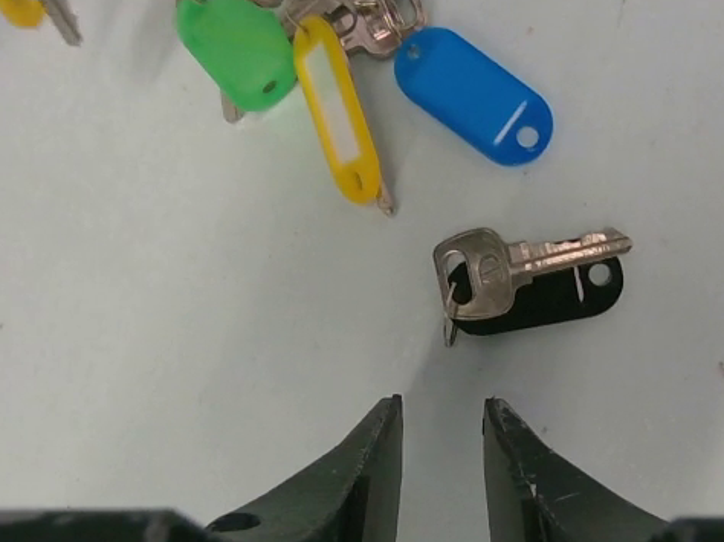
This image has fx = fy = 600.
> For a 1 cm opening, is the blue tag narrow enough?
No
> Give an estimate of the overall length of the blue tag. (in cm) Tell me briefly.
That's around 5.0 cm.
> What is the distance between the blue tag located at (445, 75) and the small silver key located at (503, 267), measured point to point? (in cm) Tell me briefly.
roughly 5.6 cm
